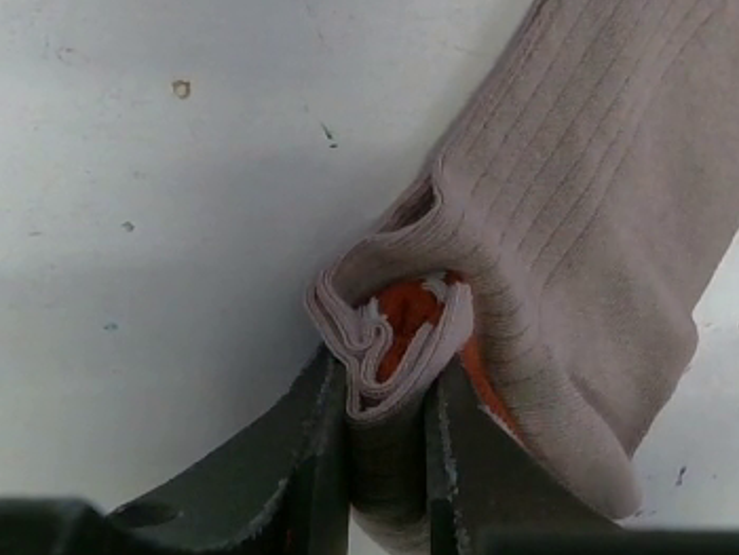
Question: What's the camera depth reading for point x=645, y=7 (cm)? Roughly is fine. Say it as you would aloud.
Answer: fifteen centimetres

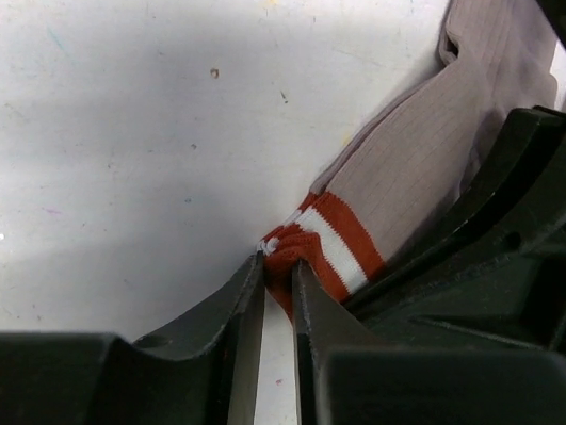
Question: What's the camera depth reading for point x=521, y=249 (cm)? Roughly is fine. Say it as you would aloud.
Answer: thirteen centimetres

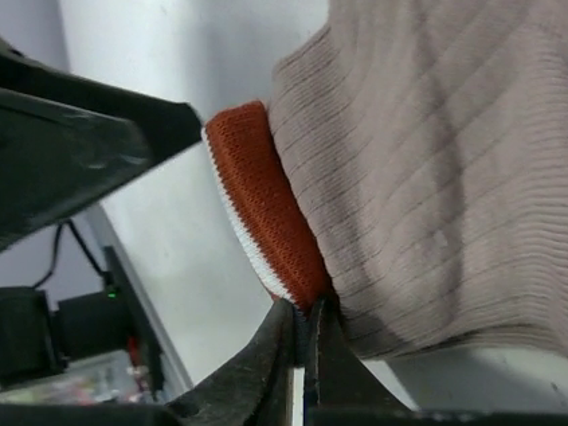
Question: What's the camera depth reading for point x=476, y=161 (cm)? Roughly is fine. Say it as you would aloud.
Answer: eight centimetres

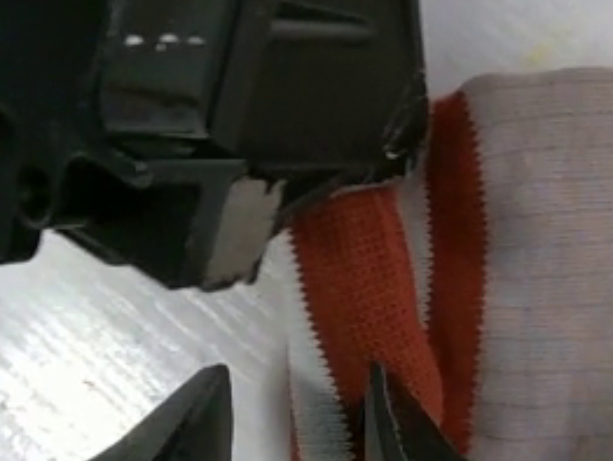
Question: What's the camera depth reading for point x=508, y=69 (cm)? Roughly is fine. Say it as you would aloud.
Answer: seventeen centimetres

